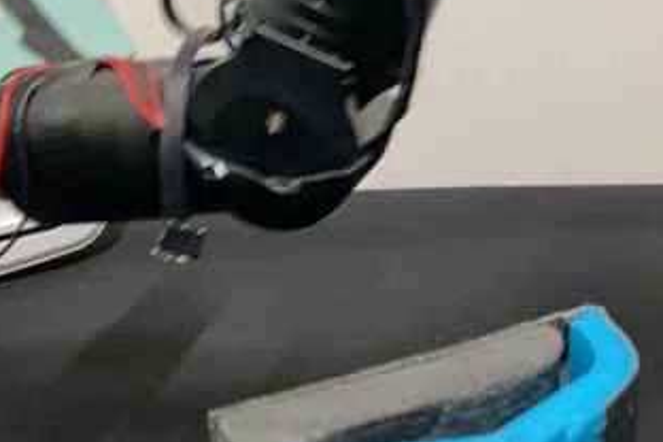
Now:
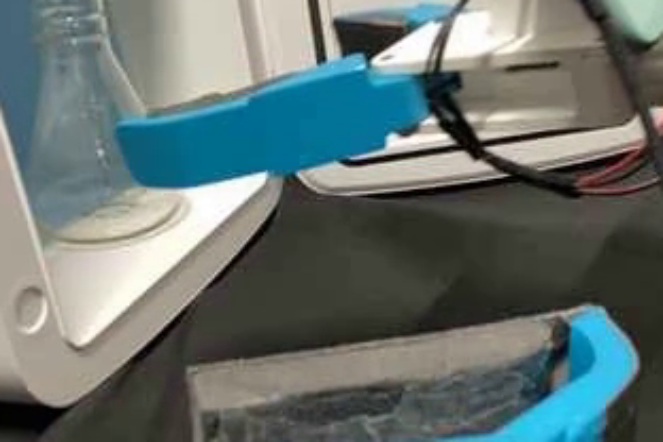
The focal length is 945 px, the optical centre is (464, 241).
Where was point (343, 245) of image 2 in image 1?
out of view
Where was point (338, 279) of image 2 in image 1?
out of view
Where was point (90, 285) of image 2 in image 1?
out of view
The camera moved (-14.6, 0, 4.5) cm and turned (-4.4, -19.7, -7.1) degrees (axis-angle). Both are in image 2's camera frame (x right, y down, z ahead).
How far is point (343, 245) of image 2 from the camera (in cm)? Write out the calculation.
Same point in image 1: out of view, so can't triangulate
Depth: about 55.8 cm
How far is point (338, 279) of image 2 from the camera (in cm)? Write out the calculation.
Same point in image 1: out of view, so can't triangulate
Depth: about 51.9 cm
